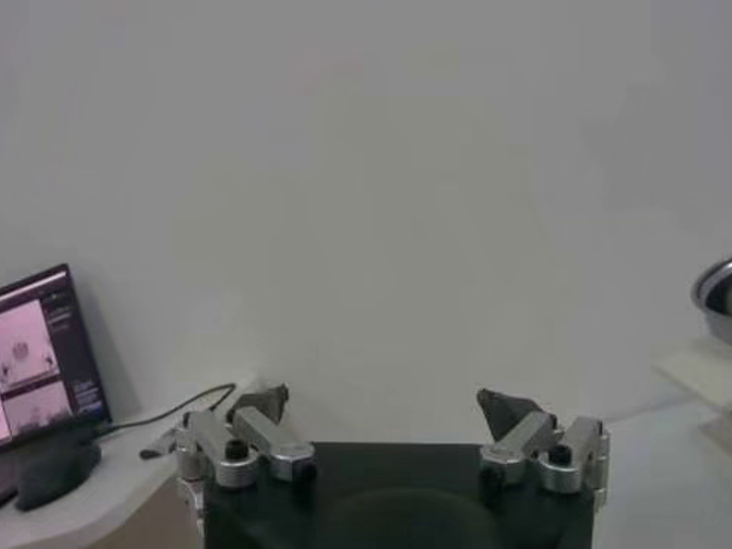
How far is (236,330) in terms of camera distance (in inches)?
28.43

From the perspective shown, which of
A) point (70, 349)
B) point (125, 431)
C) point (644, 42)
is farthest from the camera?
point (70, 349)

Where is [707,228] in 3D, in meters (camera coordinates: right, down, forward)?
(0.425, -0.057, 0.605)

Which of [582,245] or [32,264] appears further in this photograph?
[32,264]

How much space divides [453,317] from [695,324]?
304 mm

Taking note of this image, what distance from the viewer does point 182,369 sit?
743mm

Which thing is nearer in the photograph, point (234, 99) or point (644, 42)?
point (644, 42)

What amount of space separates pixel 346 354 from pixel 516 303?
0.24 metres

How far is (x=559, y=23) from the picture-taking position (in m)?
0.61

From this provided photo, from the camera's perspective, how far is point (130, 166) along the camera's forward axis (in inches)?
28.63

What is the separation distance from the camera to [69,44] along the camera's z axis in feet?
2.39

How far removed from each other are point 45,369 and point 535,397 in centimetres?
72.8

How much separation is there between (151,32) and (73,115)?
17.4cm

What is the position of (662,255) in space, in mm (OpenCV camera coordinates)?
(376, -24, 617)

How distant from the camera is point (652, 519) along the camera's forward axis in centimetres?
46.0

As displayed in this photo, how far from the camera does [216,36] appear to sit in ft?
2.26

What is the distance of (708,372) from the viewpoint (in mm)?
297

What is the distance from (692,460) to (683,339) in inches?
6.62

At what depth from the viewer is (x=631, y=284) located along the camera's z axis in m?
0.63

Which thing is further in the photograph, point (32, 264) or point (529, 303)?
point (32, 264)

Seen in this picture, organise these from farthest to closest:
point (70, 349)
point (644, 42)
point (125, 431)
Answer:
point (70, 349), point (125, 431), point (644, 42)

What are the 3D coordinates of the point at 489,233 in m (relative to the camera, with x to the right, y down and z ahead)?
(0.164, -0.054, 0.649)

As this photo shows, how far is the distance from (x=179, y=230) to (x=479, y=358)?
469mm
